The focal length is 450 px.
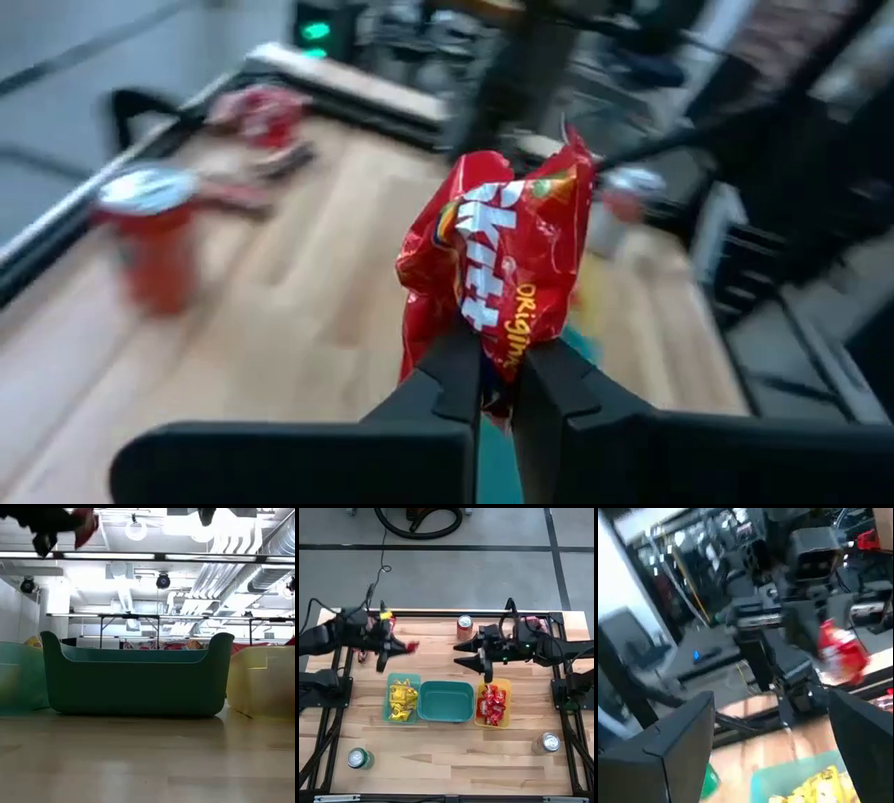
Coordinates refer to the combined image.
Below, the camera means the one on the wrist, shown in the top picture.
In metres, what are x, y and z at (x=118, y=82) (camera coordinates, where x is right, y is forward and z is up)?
(-1.503, 2.027, 0.786)

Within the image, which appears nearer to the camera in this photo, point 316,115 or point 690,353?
point 690,353

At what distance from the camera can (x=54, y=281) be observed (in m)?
0.383

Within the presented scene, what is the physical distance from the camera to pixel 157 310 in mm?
384

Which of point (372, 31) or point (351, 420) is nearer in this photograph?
point (351, 420)

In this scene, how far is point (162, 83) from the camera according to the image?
2.122 meters

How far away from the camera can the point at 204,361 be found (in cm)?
37.5

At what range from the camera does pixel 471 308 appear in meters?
0.095

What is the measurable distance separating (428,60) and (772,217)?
91.63 inches

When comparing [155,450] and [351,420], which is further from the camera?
[351,420]

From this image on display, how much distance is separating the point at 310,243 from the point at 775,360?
219.7 centimetres

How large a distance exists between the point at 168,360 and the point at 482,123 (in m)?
0.496

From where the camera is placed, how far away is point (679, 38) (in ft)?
9.800

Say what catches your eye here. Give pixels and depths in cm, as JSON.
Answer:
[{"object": "red packet", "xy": [492, 267], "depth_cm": 9.6}]

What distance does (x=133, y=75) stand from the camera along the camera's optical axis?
209.3 centimetres

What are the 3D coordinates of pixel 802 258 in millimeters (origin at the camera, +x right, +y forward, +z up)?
(604, 767, -4)

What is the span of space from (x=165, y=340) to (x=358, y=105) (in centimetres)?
46.8

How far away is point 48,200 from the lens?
1463 millimetres
